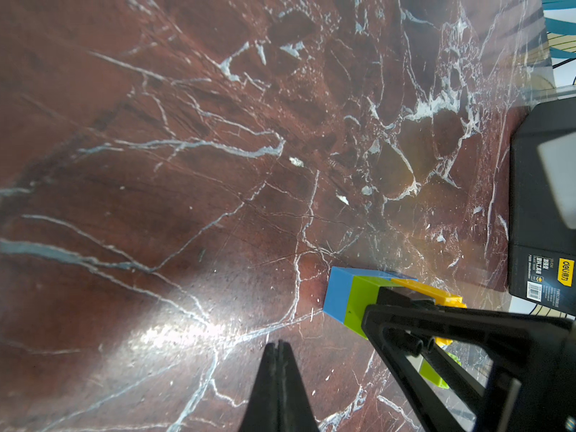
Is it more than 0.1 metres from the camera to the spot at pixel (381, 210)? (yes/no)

yes

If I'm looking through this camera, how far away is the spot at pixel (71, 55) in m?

0.079

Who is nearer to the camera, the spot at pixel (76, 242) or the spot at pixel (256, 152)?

spot at pixel (76, 242)

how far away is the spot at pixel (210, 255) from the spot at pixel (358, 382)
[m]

0.188

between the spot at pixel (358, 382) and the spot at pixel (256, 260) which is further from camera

spot at pixel (358, 382)

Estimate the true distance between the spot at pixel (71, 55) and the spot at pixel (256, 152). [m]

0.078

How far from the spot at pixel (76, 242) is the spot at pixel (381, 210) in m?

0.198

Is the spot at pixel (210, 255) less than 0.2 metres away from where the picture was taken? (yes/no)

yes

